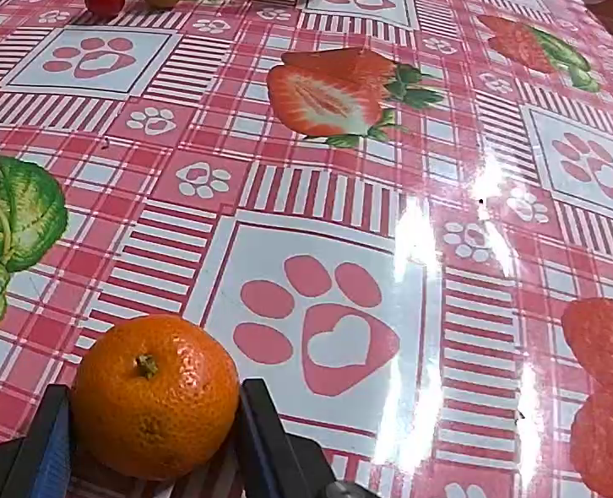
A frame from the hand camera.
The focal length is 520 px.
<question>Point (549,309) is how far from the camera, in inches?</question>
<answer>Depth: 6.5 inches.</answer>
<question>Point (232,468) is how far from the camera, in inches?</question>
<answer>Depth: 4.6 inches.</answer>
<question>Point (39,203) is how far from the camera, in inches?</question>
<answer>Depth: 6.3 inches.</answer>
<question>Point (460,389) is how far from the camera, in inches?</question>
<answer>Depth: 5.5 inches.</answer>
